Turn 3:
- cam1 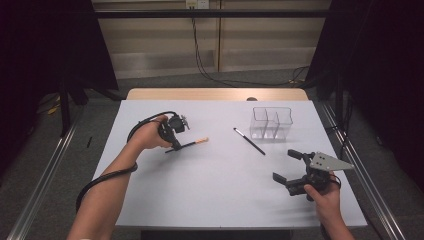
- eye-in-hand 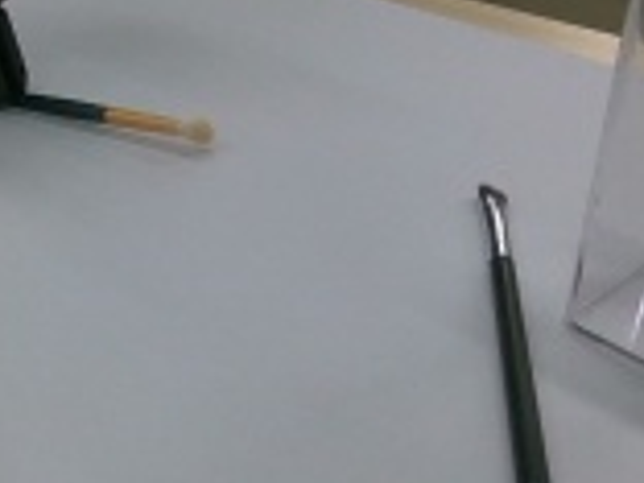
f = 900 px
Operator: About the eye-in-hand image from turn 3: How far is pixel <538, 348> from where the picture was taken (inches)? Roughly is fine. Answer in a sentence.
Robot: It's roughly 10 inches from the lens.
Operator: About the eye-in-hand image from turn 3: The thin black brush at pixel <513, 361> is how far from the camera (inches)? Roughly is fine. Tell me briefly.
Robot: Depth: 10 inches.
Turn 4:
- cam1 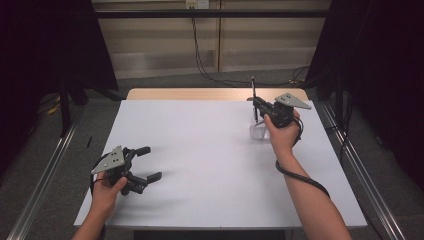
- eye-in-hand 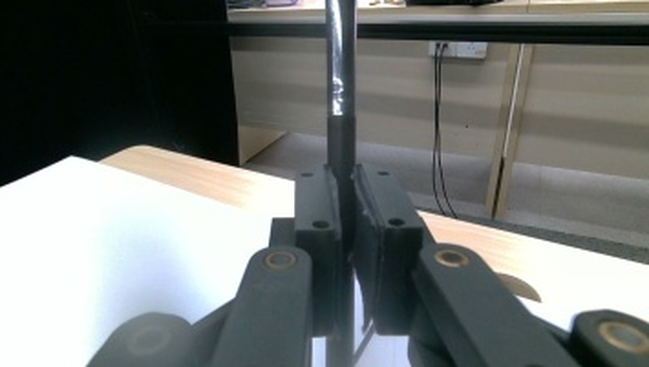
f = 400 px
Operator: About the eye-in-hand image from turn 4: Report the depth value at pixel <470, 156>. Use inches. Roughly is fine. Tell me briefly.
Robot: Approximately 55 inches.
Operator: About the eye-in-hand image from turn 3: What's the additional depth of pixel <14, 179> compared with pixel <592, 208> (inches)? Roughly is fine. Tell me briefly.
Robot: About 3 inches.
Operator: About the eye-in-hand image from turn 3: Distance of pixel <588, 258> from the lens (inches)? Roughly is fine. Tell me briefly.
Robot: 10 inches or so.
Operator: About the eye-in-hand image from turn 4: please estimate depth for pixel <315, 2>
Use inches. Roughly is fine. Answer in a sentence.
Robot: That's 64 inches.
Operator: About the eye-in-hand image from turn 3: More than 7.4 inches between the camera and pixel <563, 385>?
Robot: yes
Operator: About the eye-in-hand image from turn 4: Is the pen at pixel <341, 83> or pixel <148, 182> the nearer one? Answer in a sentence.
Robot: The nearer one is the pen at pixel <341, 83>.
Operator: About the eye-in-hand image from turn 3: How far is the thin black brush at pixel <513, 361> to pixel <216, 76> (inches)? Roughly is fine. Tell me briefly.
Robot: Best guess: 9 inches.
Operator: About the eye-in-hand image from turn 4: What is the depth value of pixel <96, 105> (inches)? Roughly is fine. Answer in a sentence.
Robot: It's about 51 inches away.
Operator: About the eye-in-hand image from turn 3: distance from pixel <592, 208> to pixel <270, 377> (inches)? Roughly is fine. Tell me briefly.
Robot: About 4 inches.
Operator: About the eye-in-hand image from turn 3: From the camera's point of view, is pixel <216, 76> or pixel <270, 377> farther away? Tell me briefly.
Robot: Farther: pixel <216, 76>
